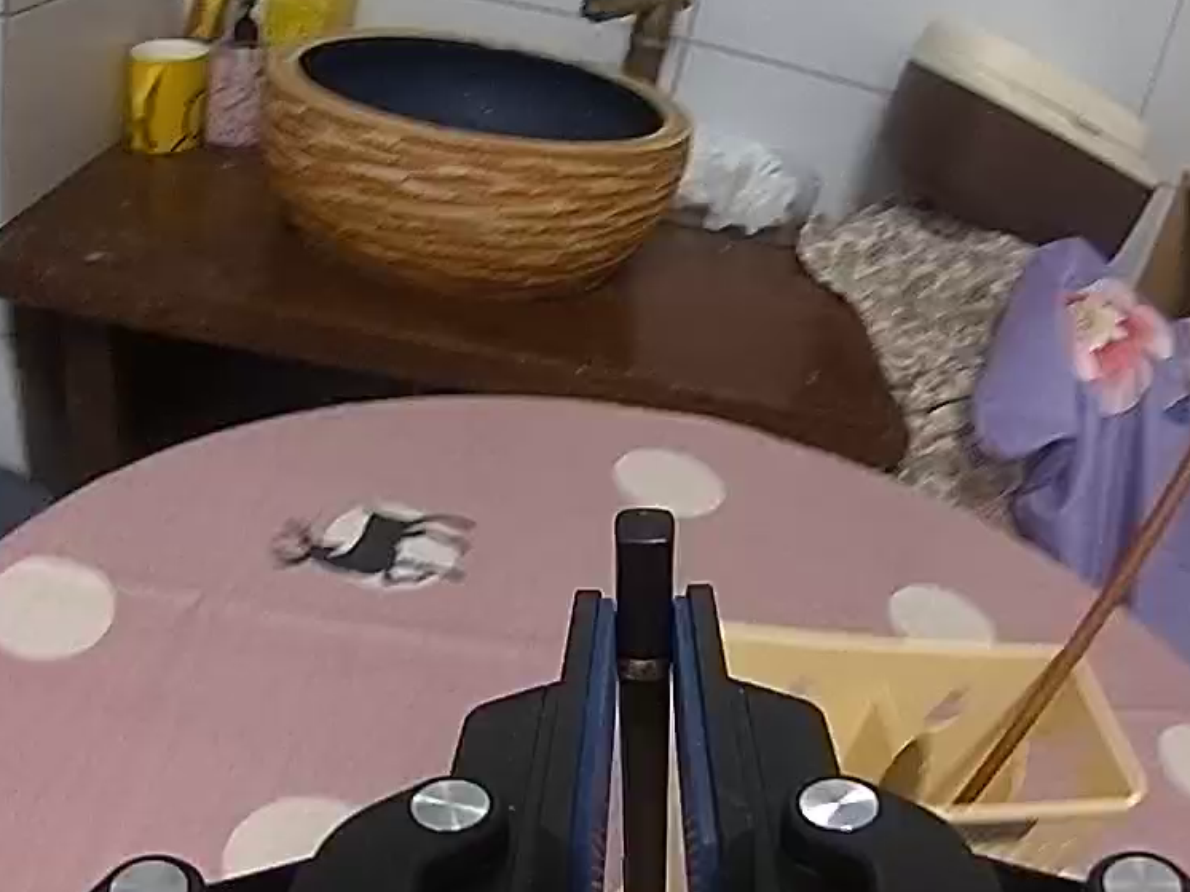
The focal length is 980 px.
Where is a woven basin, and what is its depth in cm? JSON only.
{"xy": [461, 163], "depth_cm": 68.2}
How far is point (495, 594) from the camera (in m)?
0.500
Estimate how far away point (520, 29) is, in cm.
105.2
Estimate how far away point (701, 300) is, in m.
0.888
